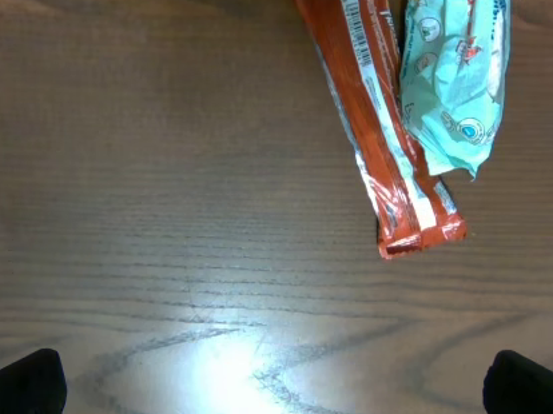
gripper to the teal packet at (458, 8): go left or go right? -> right
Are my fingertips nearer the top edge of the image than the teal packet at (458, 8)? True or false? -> false
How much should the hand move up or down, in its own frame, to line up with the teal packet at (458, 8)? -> up by 0.073 m
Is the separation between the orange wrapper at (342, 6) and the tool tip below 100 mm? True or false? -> false
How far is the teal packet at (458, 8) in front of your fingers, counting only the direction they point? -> 0.159 m
